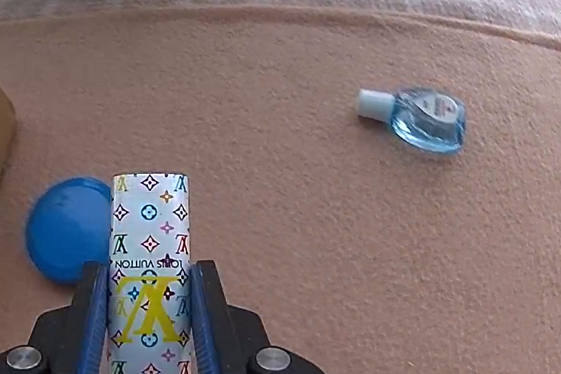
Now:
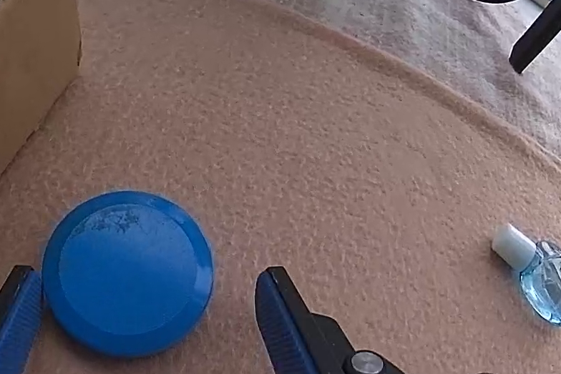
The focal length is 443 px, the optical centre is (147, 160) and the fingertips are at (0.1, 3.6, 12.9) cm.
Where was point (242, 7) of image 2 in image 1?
[113, 23]
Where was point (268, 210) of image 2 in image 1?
[161, 156]
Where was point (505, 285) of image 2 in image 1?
[381, 138]
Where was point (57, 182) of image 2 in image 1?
[27, 194]
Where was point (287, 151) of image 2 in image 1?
[165, 112]
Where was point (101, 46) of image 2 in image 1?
[27, 95]
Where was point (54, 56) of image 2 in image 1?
out of view
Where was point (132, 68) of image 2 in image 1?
[49, 101]
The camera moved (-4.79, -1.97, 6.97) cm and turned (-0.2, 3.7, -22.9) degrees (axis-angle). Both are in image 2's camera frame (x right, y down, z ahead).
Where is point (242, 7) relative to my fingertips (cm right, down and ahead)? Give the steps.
Same point in image 1: (113, 23)
Lens distortion: small
Corrected for the turn = (113, 23) rotated by (0.2, -3.7, 22.9) degrees = (141, 13)
Disparity in x = 141 - 242 = -101 px
Pixels from centre = 141 - 147 = -6 px
Depth = (focal length · move right - pixels from centre · move ahead) / disparity = (443 · (-4.79) - (-6) · 6.97) / (-101) = (-2121.97 - (-41.82)) / (-101) = -2080.15 / (-101) = 20.6 cm
Right of the camera ≈ 4.7 cm
Down from the camera ≈ -7.6 cm
From the fingertips = (right, down, depth) - fingertips = (4.7, -7.6, 20.6) - (0.1, 3.6, 12.9) = (4.6, -11.2, 7.7) cm
Would closing now pinch that exact spot? no
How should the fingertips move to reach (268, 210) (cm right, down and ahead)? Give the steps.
Same point in image 1: (161, 156)
Lens distortion: small
Corrected for the turn = (161, 156) rotated by (0.2, -3.7, 22.9) degrees = (134, 155)
Disparity in x = 134 - 268 = -134 px
Pixels from centre = 134 - 147 = -13 px
Depth = (focal length · move right - pixels from centre · move ahead) / disparity = (443 · (-4.79) - (-13) · 6.97) / (-134) = (-2121.97 - (-90.61)) / (-134) = -2031.36 / (-134) = 15.2 cm
Right of the camera ≈ 4.3 cm
Down from the camera ≈ 1.8 cm
From the fingertips = (right, down, depth) - fingertips = (4.3, 1.8, 15.2) - (0.1, 3.6, 12.9) = (4.2, -1.8, 2.3) cm
Would closing now pinch that exact spot? no
